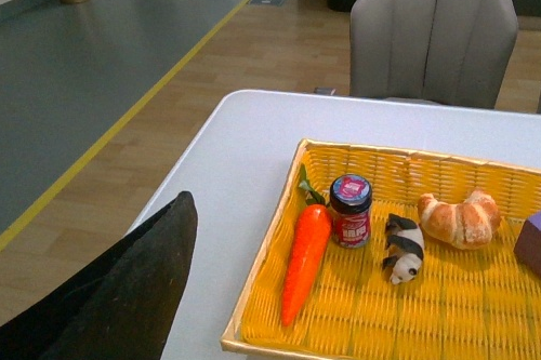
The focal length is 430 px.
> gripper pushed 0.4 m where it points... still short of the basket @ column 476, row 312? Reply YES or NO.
NO
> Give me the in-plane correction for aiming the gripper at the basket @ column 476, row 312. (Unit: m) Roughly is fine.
right: 0.15, down: 0.32
